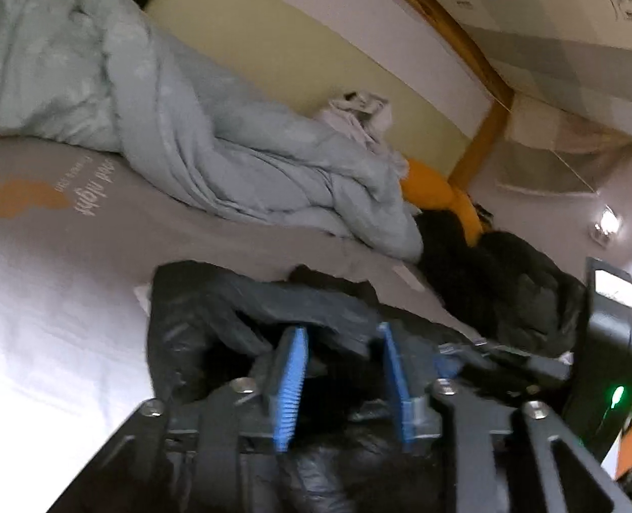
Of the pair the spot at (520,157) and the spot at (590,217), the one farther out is the spot at (520,157).
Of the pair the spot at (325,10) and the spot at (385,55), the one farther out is the spot at (385,55).
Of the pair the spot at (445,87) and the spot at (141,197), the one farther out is the spot at (445,87).
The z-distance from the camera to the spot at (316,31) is 82.4 cm.
